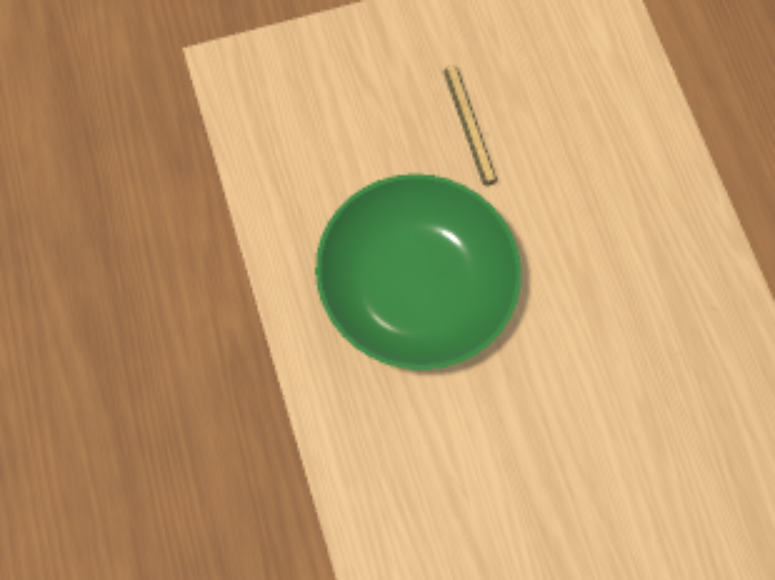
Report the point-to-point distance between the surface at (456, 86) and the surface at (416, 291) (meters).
0.133
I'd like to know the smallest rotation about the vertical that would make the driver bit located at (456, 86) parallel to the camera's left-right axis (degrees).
73
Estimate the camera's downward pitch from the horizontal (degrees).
72
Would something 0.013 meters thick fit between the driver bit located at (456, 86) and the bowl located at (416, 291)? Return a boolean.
True
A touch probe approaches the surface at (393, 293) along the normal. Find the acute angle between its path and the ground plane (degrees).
90
